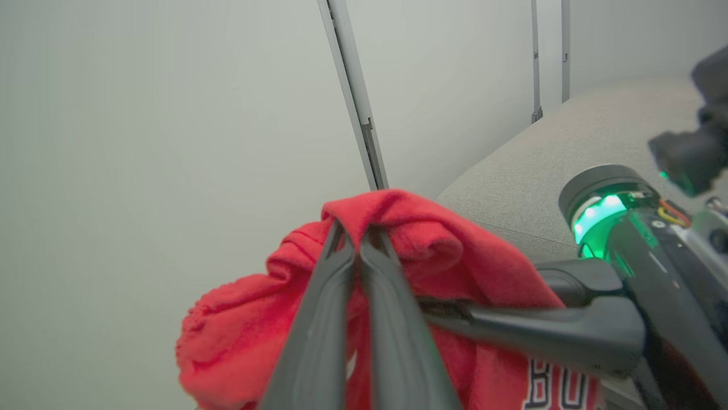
I'd like the distance from the camera to the seat at 569,148. No need to be exact.
Answer:
57cm
I'd like the distance from the camera to the spot at pixel 164,33. No need to be exact.
Answer:
46cm
I'd like the distance from the camera to the spot at pixel 534,24. No need to be exact.
Answer:
127cm
I'd like the distance from the camera to the spot at pixel 474,160. No need to be exact.
Answer:
115cm
I'd like the distance from the camera to the spot at pixel 583,81. No need to be exact.
Answer:
125cm
